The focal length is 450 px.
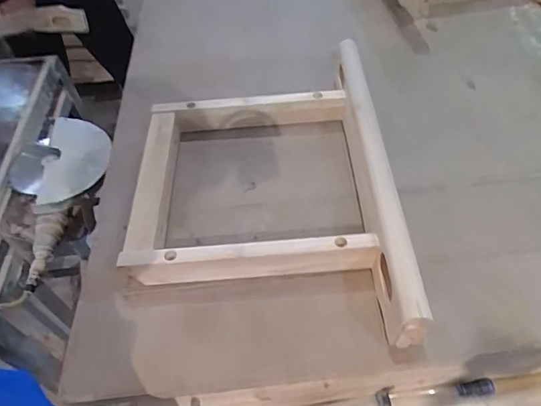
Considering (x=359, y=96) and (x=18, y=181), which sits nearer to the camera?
(x=359, y=96)

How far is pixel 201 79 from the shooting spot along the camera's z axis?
923 millimetres

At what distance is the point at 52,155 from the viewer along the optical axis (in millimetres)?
1204

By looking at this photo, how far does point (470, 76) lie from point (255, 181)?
0.417m

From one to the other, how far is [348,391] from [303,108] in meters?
0.403

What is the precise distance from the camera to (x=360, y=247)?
49.5 cm

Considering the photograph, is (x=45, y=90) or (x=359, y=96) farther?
(x=45, y=90)

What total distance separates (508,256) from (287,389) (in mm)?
308

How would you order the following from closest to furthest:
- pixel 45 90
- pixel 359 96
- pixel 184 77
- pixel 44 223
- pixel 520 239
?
pixel 520 239 → pixel 359 96 → pixel 184 77 → pixel 44 223 → pixel 45 90

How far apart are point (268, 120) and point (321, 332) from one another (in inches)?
13.95

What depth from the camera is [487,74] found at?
2.448 feet

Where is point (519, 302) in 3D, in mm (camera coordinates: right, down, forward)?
(286, 114, 500)

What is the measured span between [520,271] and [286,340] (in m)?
0.291

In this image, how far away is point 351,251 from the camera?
49.8cm

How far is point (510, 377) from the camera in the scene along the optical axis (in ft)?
1.635

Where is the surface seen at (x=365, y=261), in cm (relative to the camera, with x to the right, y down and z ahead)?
(11.1, 6.8, 51.7)

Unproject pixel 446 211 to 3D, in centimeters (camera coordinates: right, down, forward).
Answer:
(23.0, 1.1, 57.1)

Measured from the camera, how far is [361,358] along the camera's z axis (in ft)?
1.548

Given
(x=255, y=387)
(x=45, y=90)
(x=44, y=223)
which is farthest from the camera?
(x=45, y=90)

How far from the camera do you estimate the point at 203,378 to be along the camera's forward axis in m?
0.477

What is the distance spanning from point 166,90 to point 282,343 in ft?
1.997

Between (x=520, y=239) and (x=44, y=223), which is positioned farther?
(x=44, y=223)

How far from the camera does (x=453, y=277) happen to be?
0.527 meters
